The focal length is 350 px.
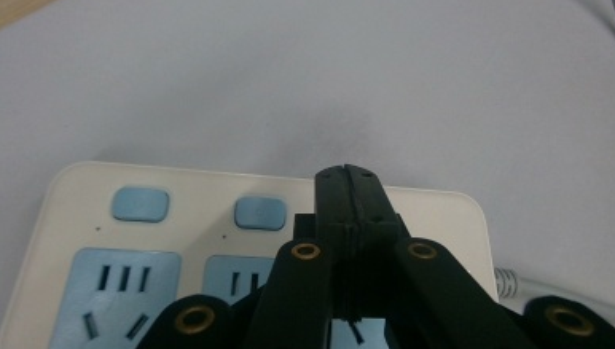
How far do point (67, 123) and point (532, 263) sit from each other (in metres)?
0.23

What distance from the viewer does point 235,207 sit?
0.13 meters

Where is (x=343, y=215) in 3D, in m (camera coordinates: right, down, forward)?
(0.009, 0.010, 0.083)

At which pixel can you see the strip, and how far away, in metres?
[69, 212], 0.118 metres

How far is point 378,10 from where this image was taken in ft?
0.70

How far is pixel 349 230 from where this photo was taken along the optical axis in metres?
0.08

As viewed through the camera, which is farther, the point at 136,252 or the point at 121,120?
the point at 121,120

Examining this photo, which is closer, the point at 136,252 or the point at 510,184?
the point at 136,252

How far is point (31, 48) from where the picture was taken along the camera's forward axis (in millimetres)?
170

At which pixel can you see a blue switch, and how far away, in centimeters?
[260, 212], 12.7 centimeters

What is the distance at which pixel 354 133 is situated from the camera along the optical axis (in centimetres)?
18.2

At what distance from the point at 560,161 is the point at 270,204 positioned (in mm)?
173

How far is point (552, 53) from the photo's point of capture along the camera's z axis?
0.738 feet

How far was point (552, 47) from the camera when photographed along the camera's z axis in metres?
0.23

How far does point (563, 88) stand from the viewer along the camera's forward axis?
0.21 metres

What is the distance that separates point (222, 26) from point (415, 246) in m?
0.17

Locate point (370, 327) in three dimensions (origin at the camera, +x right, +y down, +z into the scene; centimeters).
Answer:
(2.0, 4.8, 10.9)

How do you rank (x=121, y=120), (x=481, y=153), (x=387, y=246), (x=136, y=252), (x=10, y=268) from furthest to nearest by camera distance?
(x=481, y=153) → (x=121, y=120) → (x=10, y=268) → (x=136, y=252) → (x=387, y=246)

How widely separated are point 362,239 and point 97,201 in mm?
95
